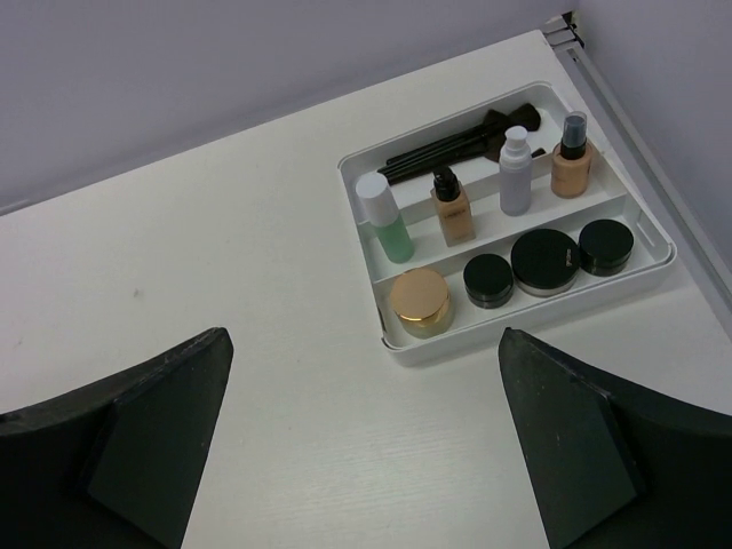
(1) From this photo, how wide is the tan bottle at pixel (451, 200)?
1: 20 millimetres
2: 53 millimetres
3: 88 millimetres
4: 32 millimetres
Solution: 4
(2) How far off is the white tray at pixel (609, 199) from whoever took this picture?
1: 228 millimetres
2: 427 millimetres
3: 800 millimetres
Solution: 2
(3) What's the green bottle at pixel (382, 212)'s width?
1: 16 millimetres
2: 106 millimetres
3: 30 millimetres
4: 56 millimetres
Solution: 3
(4) Give me the depth of the green bottle at pixel (382, 212).
1: 733 millimetres
2: 417 millimetres
3: 1290 millimetres
4: 237 millimetres
Solution: 2
(5) Judging from the image, how far is the green bottle at pixel (382, 212) from the tan bottle at pixel (451, 200)?
1: 39 millimetres
2: 68 millimetres
3: 121 millimetres
Solution: 2
